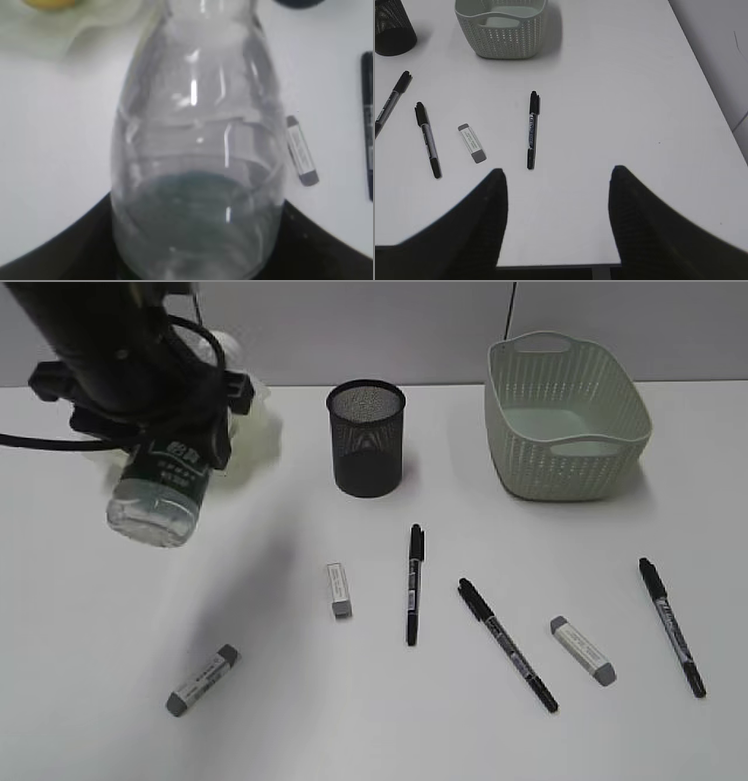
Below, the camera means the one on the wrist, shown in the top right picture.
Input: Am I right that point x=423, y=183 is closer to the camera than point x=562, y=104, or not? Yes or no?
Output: yes
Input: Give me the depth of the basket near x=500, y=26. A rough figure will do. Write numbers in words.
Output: forty-six centimetres
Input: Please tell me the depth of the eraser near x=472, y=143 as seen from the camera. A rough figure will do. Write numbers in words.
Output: thirty-nine centimetres
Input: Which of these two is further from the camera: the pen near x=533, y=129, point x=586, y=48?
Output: point x=586, y=48
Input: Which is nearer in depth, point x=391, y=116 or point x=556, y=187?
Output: point x=556, y=187
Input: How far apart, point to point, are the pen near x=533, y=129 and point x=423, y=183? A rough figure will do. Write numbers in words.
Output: sixteen centimetres
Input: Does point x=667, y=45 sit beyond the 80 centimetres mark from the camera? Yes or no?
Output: no
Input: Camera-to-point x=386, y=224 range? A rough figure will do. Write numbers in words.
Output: thirty-three centimetres
